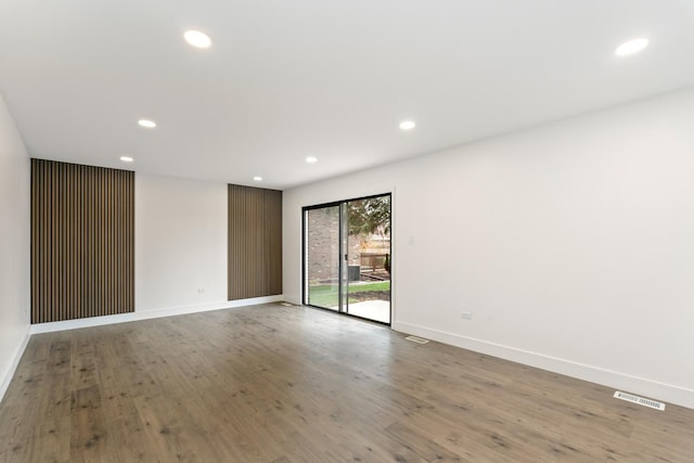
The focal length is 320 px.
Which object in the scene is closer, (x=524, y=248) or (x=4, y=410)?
(x=4, y=410)

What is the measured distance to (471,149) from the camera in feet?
13.3

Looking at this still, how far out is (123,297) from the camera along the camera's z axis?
17.8 feet

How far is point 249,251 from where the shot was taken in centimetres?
698

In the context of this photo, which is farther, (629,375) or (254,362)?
(254,362)

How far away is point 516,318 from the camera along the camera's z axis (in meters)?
3.59

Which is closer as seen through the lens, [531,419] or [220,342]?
[531,419]

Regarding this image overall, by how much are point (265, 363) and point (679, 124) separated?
440 centimetres

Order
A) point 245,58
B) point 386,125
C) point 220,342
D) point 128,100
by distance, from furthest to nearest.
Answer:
point 220,342 > point 386,125 > point 128,100 > point 245,58

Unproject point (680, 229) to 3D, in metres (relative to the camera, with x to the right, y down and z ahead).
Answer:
(2.72, -0.02, 2.65)

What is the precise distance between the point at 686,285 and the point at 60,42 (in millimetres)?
4831

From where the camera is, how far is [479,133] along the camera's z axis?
371cm

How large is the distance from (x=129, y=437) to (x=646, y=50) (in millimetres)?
4290

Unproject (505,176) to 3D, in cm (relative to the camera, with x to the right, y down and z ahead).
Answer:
(183, -64, 372)

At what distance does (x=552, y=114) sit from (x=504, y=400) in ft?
8.77

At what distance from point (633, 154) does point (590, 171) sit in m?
0.33

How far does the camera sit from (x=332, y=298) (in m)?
6.35

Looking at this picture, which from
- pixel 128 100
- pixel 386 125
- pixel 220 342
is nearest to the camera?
pixel 128 100

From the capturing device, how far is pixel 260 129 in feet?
11.6

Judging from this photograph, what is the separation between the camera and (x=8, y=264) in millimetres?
3070

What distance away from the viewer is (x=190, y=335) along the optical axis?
464 cm

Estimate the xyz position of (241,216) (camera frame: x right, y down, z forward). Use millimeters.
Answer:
(-2241, -322, 6871)

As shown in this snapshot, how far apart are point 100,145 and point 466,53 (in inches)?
173
